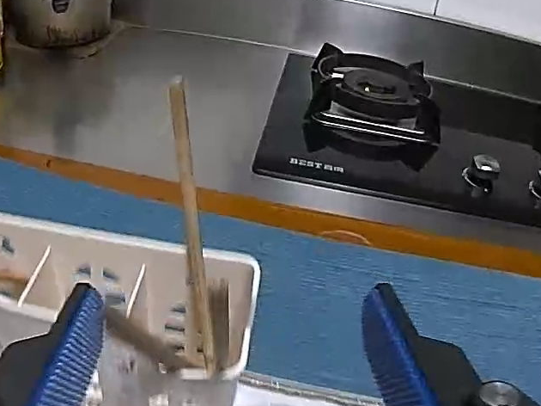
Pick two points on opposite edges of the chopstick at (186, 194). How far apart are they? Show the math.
Physical size ≈ 15.4 cm
Endpoints: (173, 80), (206, 368)
Apparent size = √((206 − 173)² + (368 − 80)²) = 290 px
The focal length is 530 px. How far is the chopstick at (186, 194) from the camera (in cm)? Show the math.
Distance from the camera = focal length × physical size / apparent size = 530 × 15.4 / 290 = 28.1 cm
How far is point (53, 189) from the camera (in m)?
0.541
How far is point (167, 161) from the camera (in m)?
0.670
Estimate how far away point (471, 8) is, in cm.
93.4
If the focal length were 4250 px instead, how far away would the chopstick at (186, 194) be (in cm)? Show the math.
Distance from the camera = focal length × physical size / apparent size = 4250 × 15.4 / 290 = 225.7 cm
